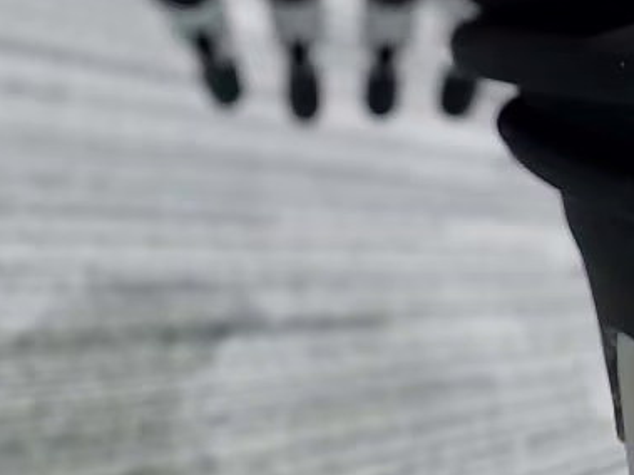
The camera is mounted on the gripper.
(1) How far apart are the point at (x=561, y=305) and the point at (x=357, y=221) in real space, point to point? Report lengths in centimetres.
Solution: 19.1 cm
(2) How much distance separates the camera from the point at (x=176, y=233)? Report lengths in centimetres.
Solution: 30.8 cm
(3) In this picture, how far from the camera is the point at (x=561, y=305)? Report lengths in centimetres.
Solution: 41.8 cm
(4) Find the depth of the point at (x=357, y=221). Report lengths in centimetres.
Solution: 37.0 cm
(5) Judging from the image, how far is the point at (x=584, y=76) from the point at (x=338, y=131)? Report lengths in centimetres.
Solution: 35.3 cm
